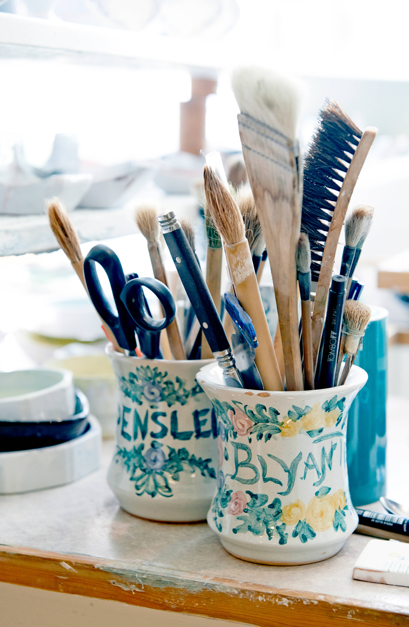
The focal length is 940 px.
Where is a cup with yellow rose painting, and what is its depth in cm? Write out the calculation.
Pixel: (281, 471)
Edges: (275, 392), (288, 563)
Apparent span = sqrt((288 - 275)**2 + (563 - 392)**2) = 171 px
Actual span ~ 11.1 cm
Distance = focal length * actual span / apparent span = 940 * 11.1 / 171 = 61.0 cm
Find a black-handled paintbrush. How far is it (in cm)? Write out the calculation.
Pixel: (199, 296)
Edges: (164, 214), (237, 387)
Apparent span = sqrt((237 - 164)**2 + (387 - 214)**2) = 188 px
Actual span ~ 12.1 cm
Distance = focal length * actual span / apparent span = 940 * 12.1 / 188 = 60.5 cm
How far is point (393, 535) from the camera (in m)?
0.658
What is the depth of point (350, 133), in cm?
59.2
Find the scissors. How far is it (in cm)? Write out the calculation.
Pixel: (127, 303)
Edges: (91, 249), (161, 357)
Apparent span = sqrt((161 - 91)**2 + (357 - 249)**2) = 129 px
Actual span ~ 9.1 cm
Distance = focal length * actual span / apparent span = 940 * 9.1 / 129 = 66.3 cm
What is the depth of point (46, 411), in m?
0.785
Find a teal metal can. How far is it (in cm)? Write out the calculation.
Pixel: (369, 417)
Edges: (363, 504), (376, 306)
Apparent span = sqrt((376 - 363)**2 + (504 - 306)**2) = 198 px
Actual span ~ 15.0 cm
Distance = focal length * actual span / apparent span = 940 * 15.0 / 198 = 71.2 cm
